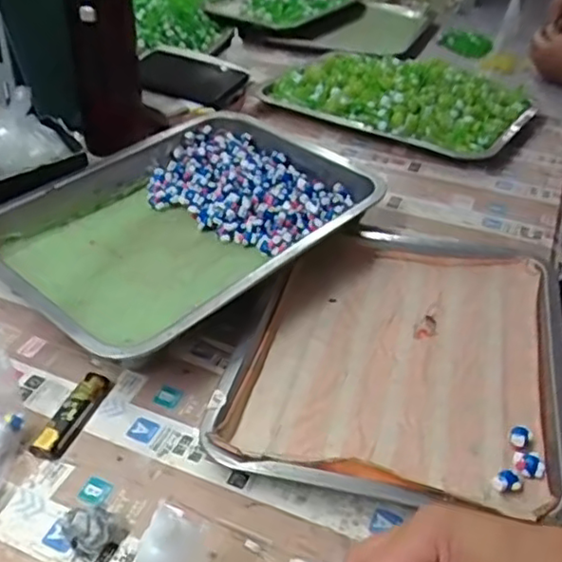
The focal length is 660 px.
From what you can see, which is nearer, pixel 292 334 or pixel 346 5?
pixel 292 334

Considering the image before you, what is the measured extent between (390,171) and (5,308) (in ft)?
1.391

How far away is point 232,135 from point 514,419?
41.5cm

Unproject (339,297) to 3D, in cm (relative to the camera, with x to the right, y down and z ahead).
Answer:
(5.4, 1.5, 60.8)

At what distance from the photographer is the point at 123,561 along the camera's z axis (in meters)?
0.412

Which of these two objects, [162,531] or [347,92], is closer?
[162,531]

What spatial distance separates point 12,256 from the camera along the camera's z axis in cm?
62.4

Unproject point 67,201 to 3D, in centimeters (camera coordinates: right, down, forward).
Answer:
(-21.3, -7.9, 65.8)

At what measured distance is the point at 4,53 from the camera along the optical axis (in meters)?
0.657

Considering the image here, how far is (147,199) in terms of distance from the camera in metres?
0.688

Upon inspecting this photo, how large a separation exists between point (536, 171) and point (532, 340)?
0.277m

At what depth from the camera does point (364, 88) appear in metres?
0.784

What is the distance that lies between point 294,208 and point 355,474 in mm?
285

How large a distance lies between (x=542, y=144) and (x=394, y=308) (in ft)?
1.131

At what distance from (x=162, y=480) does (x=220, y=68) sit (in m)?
0.512

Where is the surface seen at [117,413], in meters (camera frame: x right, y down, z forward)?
(-0.126, 0.102, 0.505)

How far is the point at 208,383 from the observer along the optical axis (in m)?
0.531

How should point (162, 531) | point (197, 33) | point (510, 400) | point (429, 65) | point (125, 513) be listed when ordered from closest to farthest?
point (162, 531)
point (125, 513)
point (510, 400)
point (429, 65)
point (197, 33)

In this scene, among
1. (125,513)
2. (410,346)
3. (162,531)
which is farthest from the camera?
(410,346)

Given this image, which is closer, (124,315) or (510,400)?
(510,400)

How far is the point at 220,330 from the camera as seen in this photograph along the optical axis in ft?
1.871

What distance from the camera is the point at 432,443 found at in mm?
477

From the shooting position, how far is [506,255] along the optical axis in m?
0.613
